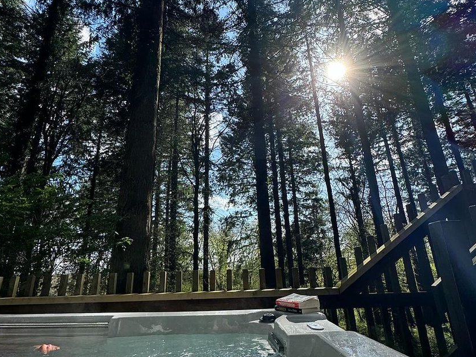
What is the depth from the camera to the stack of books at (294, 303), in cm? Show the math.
Edges: (275, 301), (320, 305)
Physical size across the line of sight ≈ 33.3 cm
Size in the image = sqrt((320 - 275)^2 + (305 - 301)^2) = 45 px
Focal length ≈ 300 px
Depth = focal length * physical size / size in the image = 300 * 33.3 / 45 = 222.0 cm
